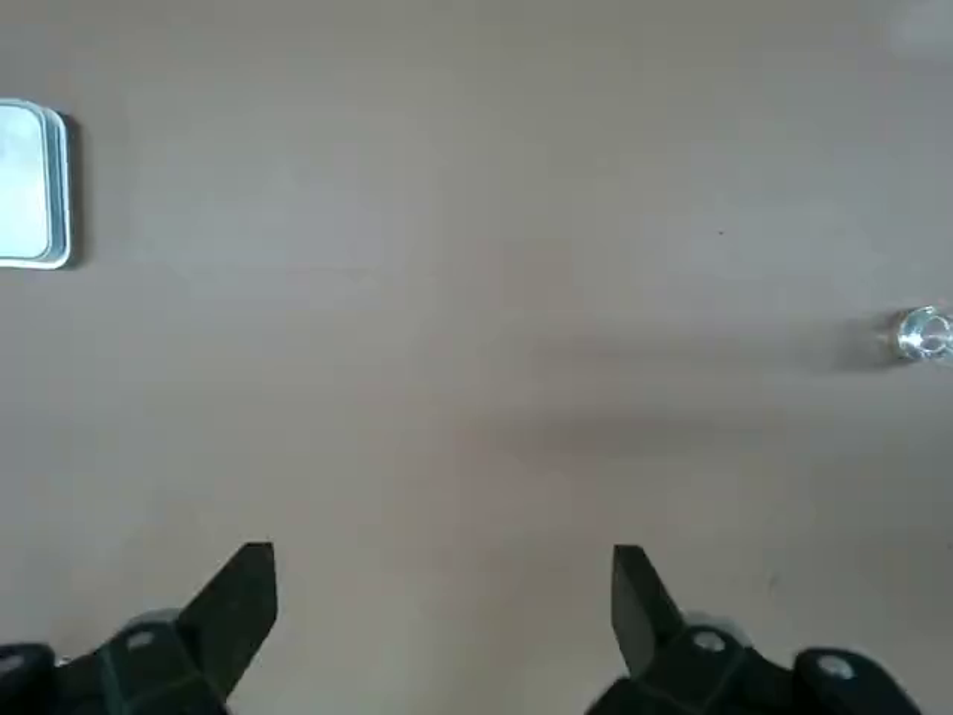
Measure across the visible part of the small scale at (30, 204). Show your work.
True size ≈ 15.3 cm
Edge pixels: (37, 105), (37, 268)
Apparent size = 268 − 105 = 163 px
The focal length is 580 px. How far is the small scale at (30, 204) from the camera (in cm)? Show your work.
Distance from the camera = focal length × true size ÷ apparent size = 580 × 15.3 ÷ 163 = 54.4 cm
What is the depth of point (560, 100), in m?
0.58
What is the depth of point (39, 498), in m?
0.61
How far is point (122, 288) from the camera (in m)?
0.58
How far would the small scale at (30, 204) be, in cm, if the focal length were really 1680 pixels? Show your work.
Distance from the camera = focal length × true size ÷ apparent size = 1680 × 15.3 ÷ 163 = 157.7 cm
